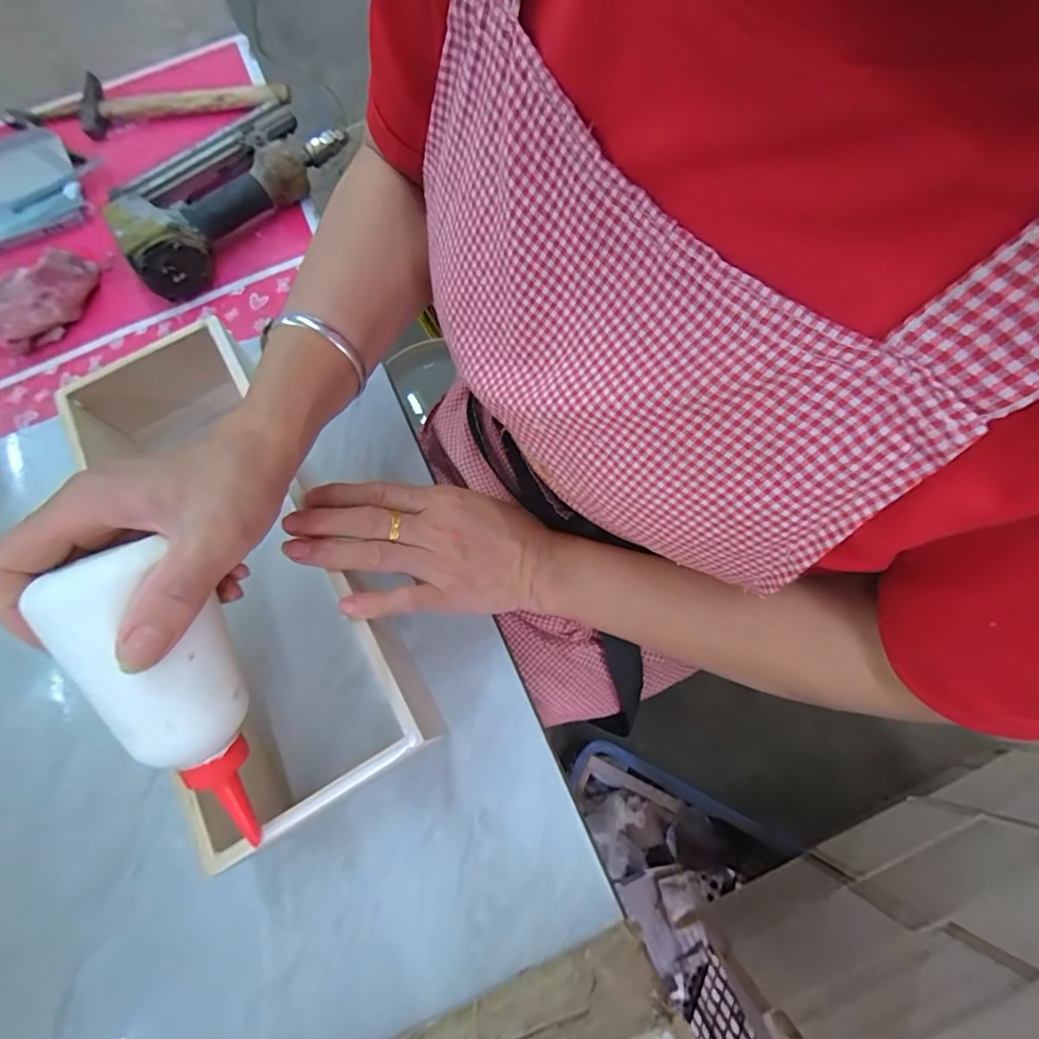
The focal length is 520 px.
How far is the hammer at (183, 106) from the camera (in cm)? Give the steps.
Edge pixels: (83, 90), (288, 100)
True size parallel to the image plane ≈ 24.6 cm
Size in the image = √((288 − 83)² + (100 − 90)²) = 205 px
Depth = focal length × true size ÷ size in the image = 520 × 24.6 ÷ 205 = 62.4 cm
